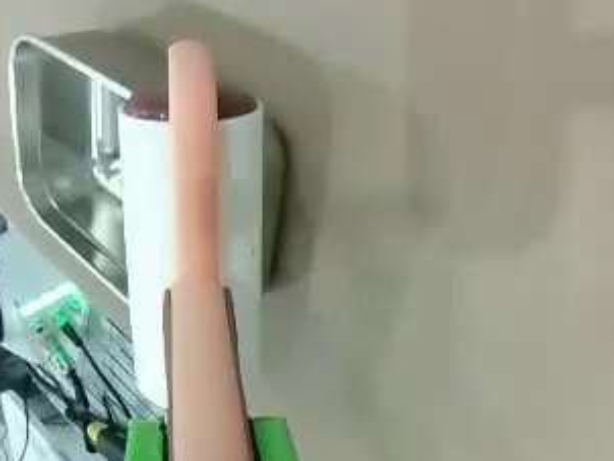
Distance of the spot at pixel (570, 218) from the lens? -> 26.1 centimeters
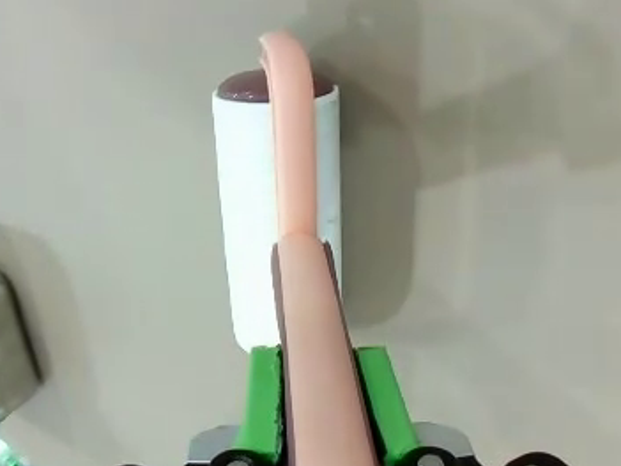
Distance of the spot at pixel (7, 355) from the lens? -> 44.0 centimeters
